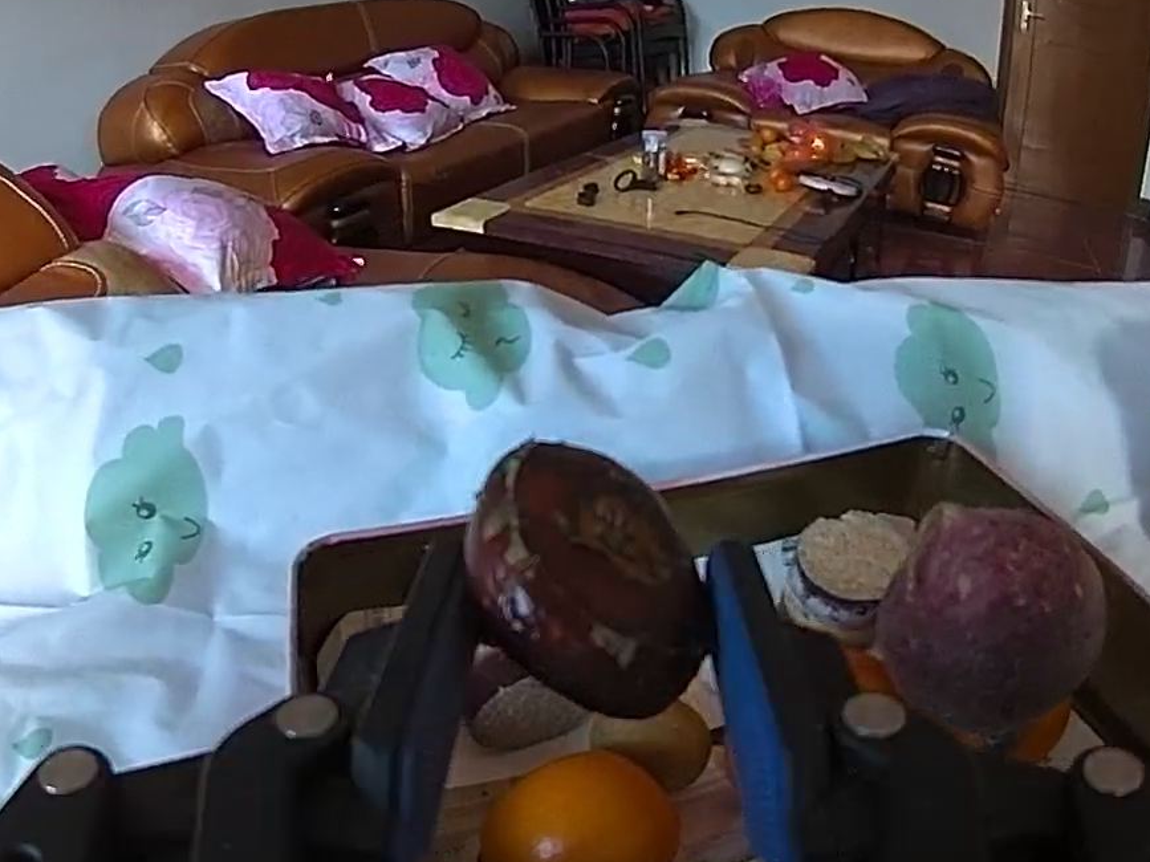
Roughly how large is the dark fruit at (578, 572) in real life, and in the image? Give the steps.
Physical size ≈ 3.7 cm
Opposite edges: (476, 504), (703, 655)
Size in the image = √((703 − 476)² + (655 − 504)²) = 273 px
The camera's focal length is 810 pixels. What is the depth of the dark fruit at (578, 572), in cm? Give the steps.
Depth = focal length × physical size ÷ size in the image = 810 × 3.7 ÷ 273 = 11.0 cm
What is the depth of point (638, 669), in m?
0.099
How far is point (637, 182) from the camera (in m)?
1.869
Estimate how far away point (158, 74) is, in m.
2.246
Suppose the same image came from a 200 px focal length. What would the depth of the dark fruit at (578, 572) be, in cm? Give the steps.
Depth = focal length × physical size ÷ size in the image = 200 × 3.7 ÷ 273 = 2.7 cm
